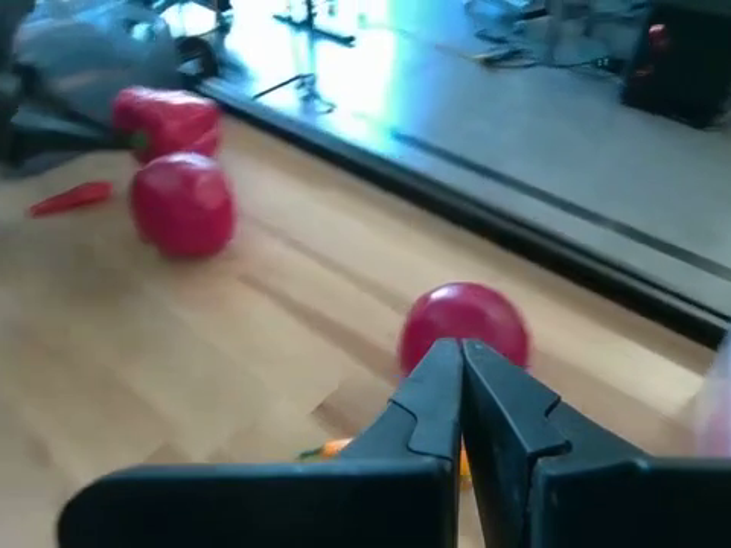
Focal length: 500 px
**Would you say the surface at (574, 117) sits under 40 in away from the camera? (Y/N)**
N.

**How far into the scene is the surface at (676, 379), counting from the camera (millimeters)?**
270 mm from the camera.

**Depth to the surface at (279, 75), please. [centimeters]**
272.4 cm or so.

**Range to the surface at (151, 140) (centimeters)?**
I'd estimate 39.9 cm.

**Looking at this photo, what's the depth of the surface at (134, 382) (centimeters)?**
Its depth is about 28.5 cm.

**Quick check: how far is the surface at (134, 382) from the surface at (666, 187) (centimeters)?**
I'd say 213.3 cm.

